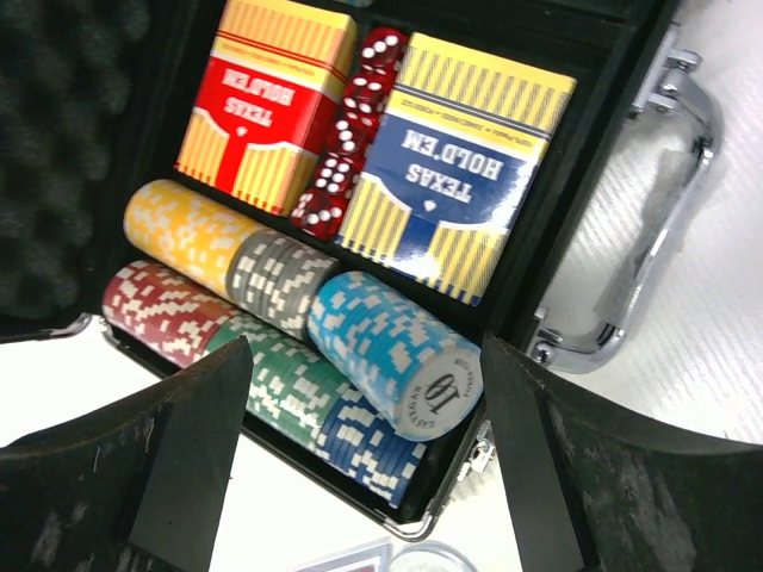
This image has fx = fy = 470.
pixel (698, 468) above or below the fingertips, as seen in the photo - below
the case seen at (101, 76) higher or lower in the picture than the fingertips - higher
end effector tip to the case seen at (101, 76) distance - 19 centimeters
